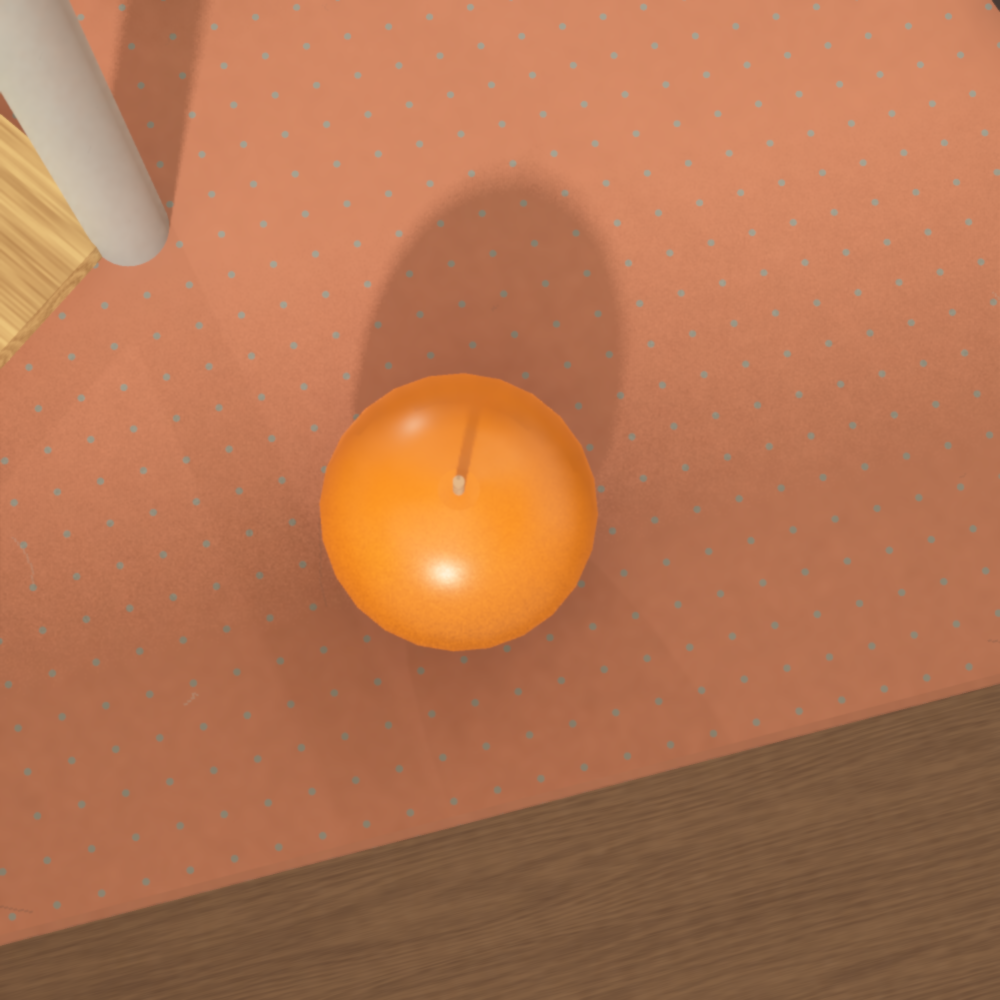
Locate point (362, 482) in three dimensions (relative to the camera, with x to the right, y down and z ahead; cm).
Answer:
(-3.0, -0.4, 45.6)

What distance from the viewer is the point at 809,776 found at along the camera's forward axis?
1241 millimetres

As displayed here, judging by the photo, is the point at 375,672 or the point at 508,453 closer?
the point at 508,453

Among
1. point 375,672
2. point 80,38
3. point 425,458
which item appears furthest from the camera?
point 375,672

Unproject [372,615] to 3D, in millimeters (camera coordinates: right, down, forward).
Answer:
(-29, 26, 469)

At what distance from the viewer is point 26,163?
0.512m

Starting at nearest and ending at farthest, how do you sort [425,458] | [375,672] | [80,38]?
1. [80,38]
2. [425,458]
3. [375,672]

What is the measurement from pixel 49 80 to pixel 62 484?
0.136 metres

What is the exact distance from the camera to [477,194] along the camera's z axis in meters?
0.522

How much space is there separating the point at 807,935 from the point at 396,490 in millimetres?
841

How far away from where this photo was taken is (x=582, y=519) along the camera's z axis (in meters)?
0.464

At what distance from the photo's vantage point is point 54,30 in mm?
381

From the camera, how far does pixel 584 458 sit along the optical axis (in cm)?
47.4

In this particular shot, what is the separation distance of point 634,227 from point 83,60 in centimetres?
16.5

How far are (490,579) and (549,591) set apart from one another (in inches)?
0.66

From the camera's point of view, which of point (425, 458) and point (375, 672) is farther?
point (375, 672)

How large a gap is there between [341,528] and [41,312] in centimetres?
10.5

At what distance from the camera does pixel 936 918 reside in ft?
4.029

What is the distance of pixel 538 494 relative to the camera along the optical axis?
1.488 ft

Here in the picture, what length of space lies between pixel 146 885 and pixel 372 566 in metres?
0.101

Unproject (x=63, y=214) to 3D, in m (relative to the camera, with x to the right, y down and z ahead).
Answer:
(-0.107, -0.070, 0.509)

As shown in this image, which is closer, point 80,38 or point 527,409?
point 80,38

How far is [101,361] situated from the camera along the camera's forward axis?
0.513 m
